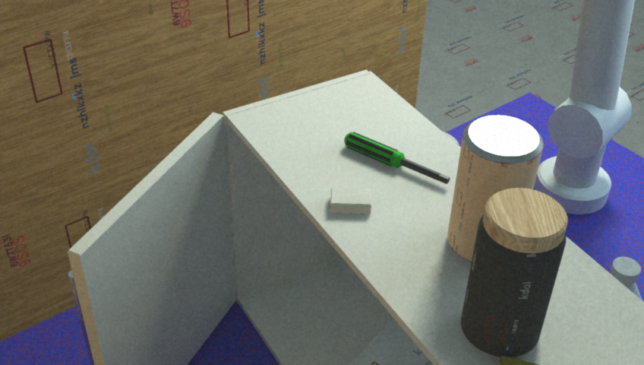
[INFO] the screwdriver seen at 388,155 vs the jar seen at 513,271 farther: the screwdriver
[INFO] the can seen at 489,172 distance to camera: 0.669 m
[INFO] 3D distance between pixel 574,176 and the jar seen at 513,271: 0.695 m
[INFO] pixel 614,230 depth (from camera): 1.231 m
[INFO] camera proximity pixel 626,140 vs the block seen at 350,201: the block seen at 350,201
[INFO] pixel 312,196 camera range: 0.806 m
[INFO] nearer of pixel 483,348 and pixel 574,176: pixel 483,348
